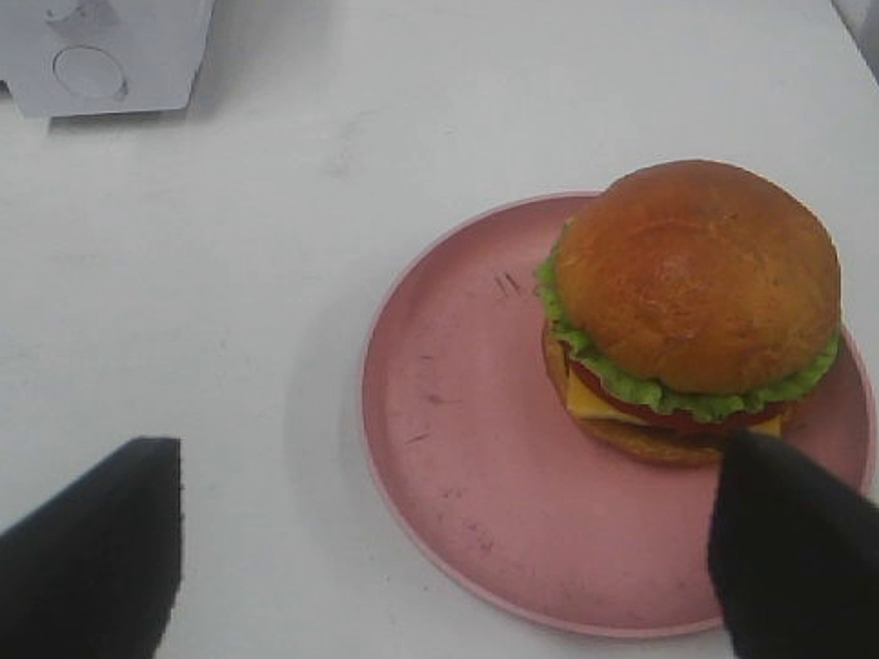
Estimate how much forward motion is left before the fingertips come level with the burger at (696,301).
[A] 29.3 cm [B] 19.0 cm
[B]
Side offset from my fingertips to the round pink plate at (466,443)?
1.3 cm right.
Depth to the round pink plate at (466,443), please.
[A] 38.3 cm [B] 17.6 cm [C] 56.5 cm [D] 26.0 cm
[A]
